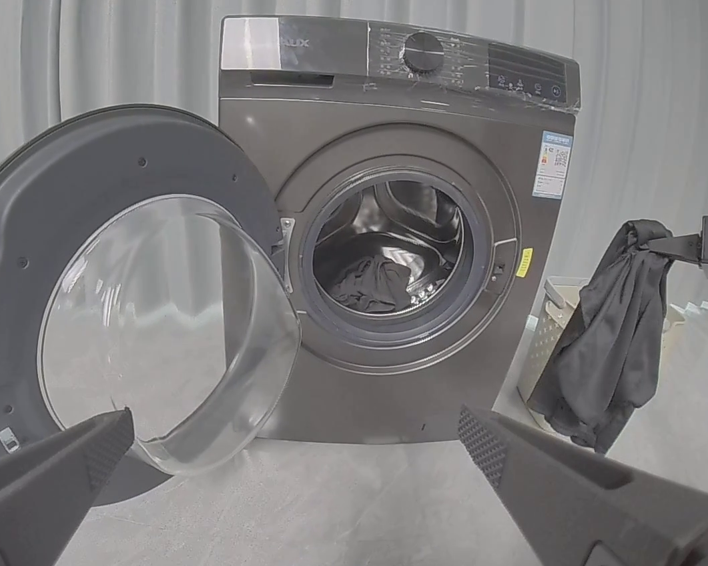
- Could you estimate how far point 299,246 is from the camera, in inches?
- 22.6 inches
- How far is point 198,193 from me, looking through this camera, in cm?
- 33.2 centimeters
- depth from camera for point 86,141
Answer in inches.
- 7.9 inches
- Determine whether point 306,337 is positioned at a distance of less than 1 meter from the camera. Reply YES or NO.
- YES
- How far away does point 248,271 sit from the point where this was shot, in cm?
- 42.1 centimeters
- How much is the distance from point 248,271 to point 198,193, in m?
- 0.124 meters
